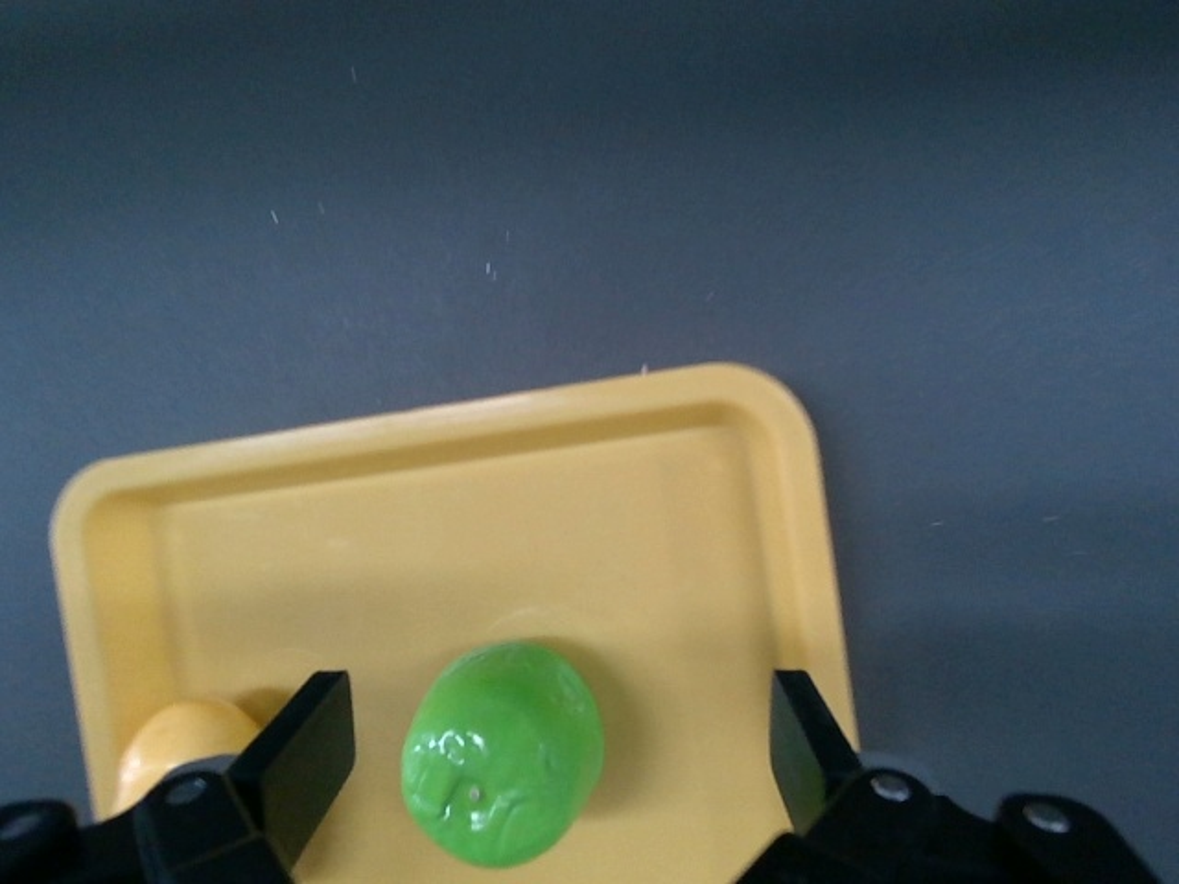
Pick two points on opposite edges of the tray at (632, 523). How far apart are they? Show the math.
Actual size ≈ 31.5 cm
Opposite edges: (80, 716), (836, 605)
Apparent size = √((836 − 80)² + (716 − 605)²) = 764 px
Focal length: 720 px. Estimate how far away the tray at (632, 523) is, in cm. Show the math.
Distance from the camera = focal length × actual size ÷ apparent size = 720 × 31.5 ÷ 764 = 29.7 cm
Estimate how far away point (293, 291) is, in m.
0.316
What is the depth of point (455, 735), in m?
0.239
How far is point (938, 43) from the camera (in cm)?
27.5
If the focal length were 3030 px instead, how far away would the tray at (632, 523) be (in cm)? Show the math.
Distance from the camera = focal length × actual size ÷ apparent size = 3030 × 31.5 ÷ 764 = 124.9 cm
